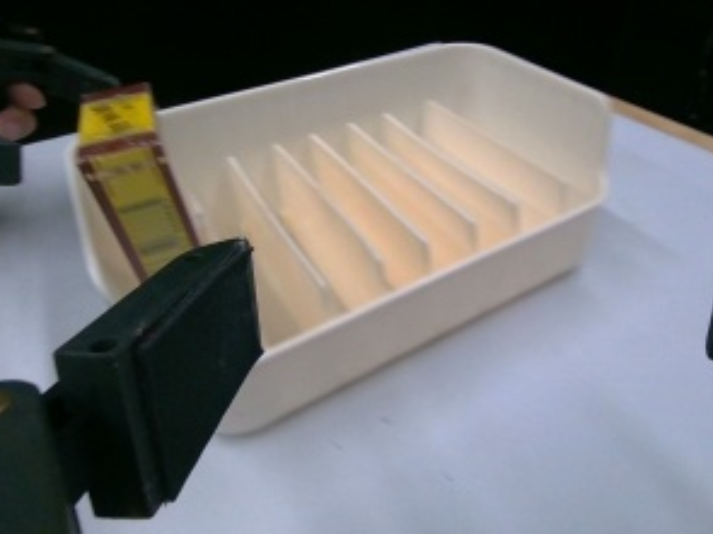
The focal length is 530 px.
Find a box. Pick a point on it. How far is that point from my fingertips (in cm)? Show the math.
Where the fingertips would meet: pixel (478, 274), depth ~ 11.2 cm
Box: pixel (136, 182), depth ~ 16.2 cm
Ahead = object depth - fingertip depth = 16.2 - 11.2 = 5.0 cm
Right of the fingertips ~ -10.2 cm
Down from the fingertips ~ -2.6 cm
Distance = sqrt(ahead**2 + right**2 + down**2) = sqrt(5.0**2 + (-10.2)**2 + (-2.6)**2) = 11.7 cm
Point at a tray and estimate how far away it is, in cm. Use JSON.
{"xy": [433, 281], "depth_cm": 21.7}
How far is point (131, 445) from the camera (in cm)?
6.1
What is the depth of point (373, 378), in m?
0.242
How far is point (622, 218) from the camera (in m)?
0.334
